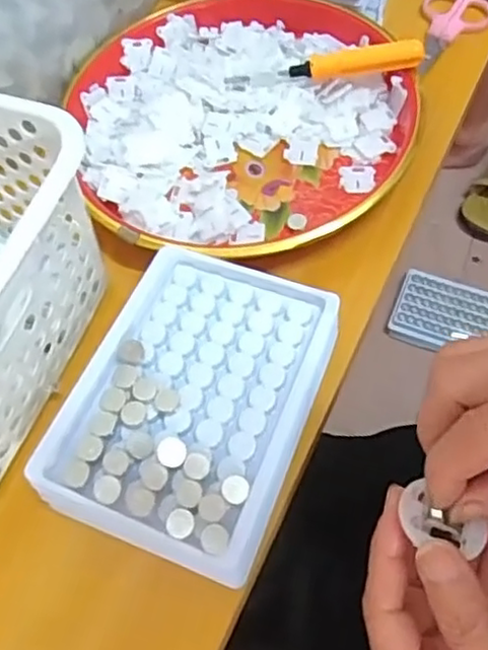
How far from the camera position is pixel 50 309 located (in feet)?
1.034

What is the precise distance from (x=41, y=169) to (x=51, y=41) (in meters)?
0.129

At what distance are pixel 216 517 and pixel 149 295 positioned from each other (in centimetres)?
11.6

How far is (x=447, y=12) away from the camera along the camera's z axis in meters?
0.464

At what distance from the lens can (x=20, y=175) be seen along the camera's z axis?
0.341 metres

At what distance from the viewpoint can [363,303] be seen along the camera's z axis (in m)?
0.364

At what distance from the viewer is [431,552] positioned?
0.243 metres

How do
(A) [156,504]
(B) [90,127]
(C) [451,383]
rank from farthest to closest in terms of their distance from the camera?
1. (B) [90,127]
2. (A) [156,504]
3. (C) [451,383]

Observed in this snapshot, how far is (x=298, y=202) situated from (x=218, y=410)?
0.147 m

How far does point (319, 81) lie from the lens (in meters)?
0.421

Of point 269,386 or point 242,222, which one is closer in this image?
point 269,386

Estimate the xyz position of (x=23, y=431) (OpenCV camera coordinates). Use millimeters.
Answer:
(-103, 48, 329)

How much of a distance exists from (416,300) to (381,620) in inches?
26.03

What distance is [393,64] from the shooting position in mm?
399

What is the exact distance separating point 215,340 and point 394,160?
0.546 ft

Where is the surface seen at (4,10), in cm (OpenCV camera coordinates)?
(-13.8, -18.2, 37.7)

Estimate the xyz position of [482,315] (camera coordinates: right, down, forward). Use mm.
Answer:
(309, -14, 866)

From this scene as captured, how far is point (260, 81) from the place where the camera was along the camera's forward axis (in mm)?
429

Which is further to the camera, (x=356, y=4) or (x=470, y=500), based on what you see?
(x=356, y=4)

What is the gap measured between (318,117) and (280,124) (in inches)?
0.96

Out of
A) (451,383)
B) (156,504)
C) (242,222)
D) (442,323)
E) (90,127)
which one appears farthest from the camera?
(442,323)

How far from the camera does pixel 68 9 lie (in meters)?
0.403

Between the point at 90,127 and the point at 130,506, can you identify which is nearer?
the point at 130,506
